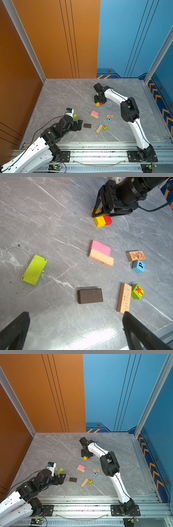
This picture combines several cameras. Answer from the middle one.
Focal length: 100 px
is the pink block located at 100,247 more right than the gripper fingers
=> yes
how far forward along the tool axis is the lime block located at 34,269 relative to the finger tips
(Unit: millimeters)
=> 124 mm
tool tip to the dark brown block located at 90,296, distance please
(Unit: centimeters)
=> 14.5 cm
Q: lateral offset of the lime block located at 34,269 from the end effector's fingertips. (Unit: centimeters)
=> left by 9.0 cm
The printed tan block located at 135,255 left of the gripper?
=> no
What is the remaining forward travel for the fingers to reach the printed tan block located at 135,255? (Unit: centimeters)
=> 23.1 cm
